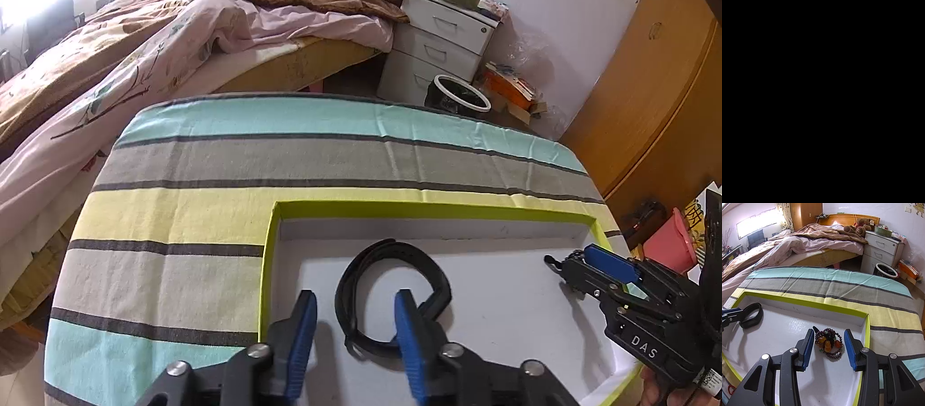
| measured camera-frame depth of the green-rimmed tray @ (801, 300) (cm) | 14.7 |
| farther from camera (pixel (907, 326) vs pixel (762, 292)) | pixel (762, 292) |
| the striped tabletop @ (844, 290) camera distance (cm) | 20.0 |
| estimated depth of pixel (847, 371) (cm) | 10.1 |
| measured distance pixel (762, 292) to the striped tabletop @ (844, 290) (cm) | 21.1 |
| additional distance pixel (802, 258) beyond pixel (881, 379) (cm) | 59.6 |
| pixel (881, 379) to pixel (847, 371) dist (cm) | 5.3 |
